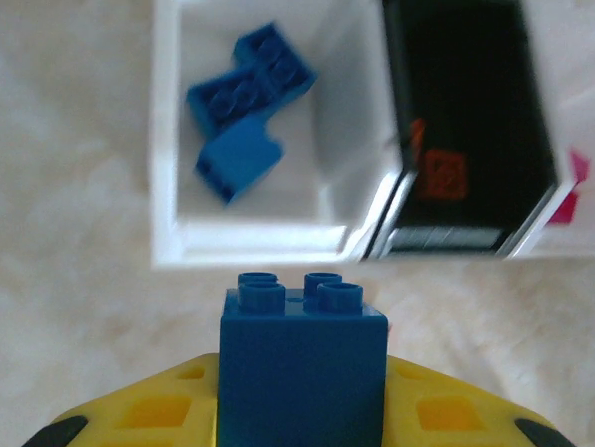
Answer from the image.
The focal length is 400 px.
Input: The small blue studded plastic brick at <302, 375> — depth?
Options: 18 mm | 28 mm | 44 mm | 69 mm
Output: 69 mm
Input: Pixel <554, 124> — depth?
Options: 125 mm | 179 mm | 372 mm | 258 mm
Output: 258 mm
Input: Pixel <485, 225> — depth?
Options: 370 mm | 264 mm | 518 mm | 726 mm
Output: 264 mm
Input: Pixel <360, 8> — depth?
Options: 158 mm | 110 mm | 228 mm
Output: 228 mm
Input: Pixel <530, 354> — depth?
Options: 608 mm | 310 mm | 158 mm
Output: 310 mm
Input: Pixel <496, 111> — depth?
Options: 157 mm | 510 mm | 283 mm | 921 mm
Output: 283 mm
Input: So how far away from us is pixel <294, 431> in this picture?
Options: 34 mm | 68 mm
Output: 68 mm
